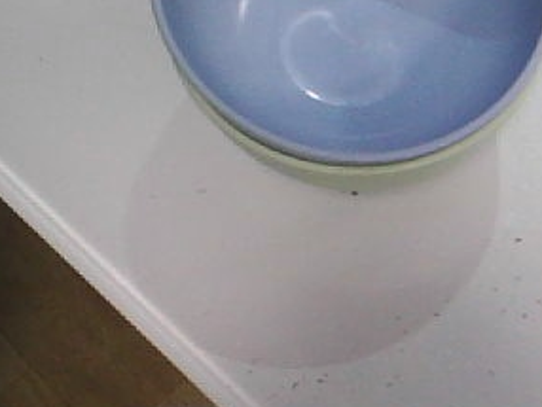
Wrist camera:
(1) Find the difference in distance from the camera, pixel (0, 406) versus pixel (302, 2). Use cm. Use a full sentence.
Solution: With pixel (302, 2) set to zero depth, pixel (0, 406) sits at 71.4 centimeters.
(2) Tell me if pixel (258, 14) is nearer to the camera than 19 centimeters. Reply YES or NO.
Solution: NO.
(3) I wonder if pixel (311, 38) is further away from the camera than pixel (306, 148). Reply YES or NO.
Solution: YES.
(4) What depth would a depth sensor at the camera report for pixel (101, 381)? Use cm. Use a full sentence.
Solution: The image puts pixel (101, 381) at a depth of 108.1 centimeters.
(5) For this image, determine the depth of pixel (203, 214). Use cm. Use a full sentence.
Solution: Relative to the camera, pixel (203, 214) sits at a depth of 36.4 centimeters.
